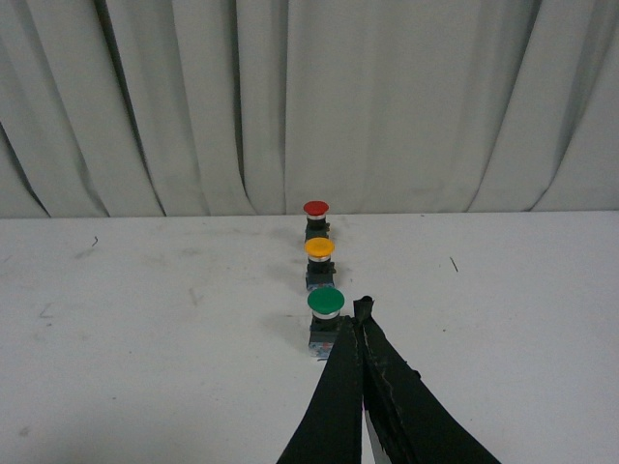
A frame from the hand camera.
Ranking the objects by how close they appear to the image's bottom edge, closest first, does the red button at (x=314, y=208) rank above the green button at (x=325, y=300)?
No.
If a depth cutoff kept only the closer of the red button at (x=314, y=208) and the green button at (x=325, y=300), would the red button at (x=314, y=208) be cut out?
Yes.
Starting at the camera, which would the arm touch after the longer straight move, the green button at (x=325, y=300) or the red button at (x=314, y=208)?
The red button.
